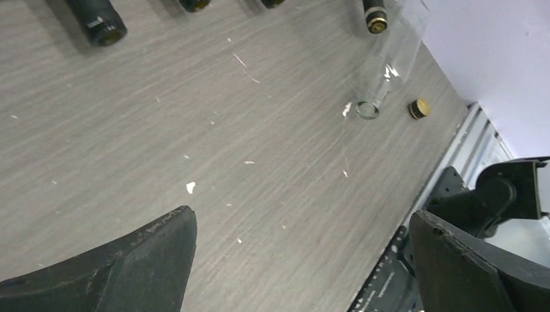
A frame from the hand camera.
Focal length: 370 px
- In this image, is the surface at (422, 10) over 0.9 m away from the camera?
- No
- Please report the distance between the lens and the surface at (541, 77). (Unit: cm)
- 59.0 cm
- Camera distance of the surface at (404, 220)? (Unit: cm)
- 45.5 cm
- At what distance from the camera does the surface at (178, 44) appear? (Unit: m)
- 0.368 m
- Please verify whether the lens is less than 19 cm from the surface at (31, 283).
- Yes
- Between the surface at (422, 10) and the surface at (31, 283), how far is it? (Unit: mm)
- 613 mm
